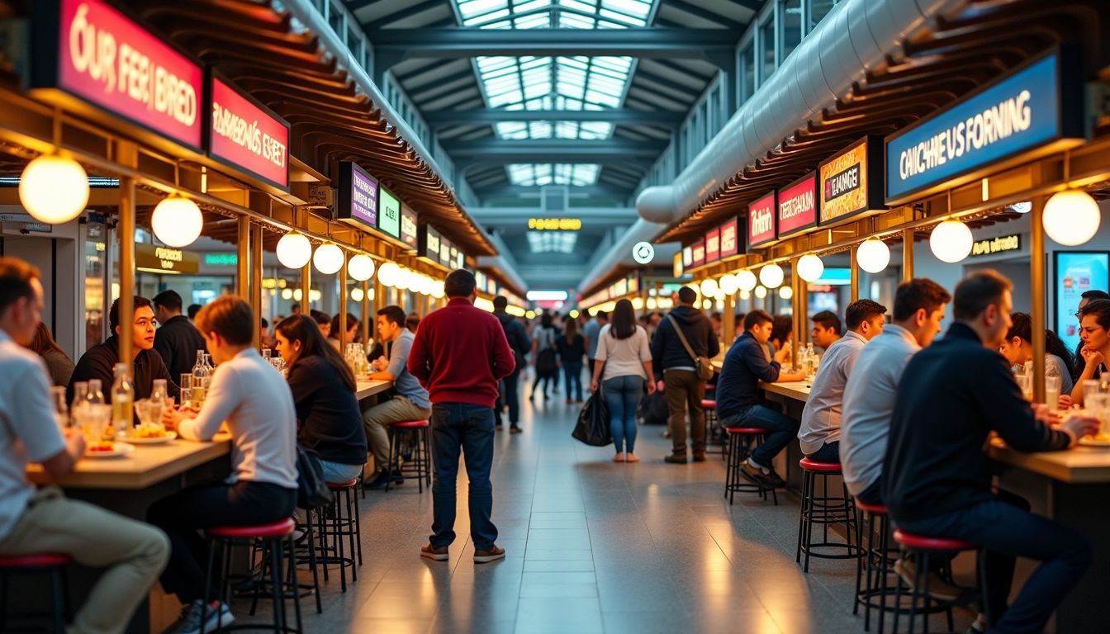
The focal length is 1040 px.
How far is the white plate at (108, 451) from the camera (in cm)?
396.7
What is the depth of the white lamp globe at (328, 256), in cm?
837.5
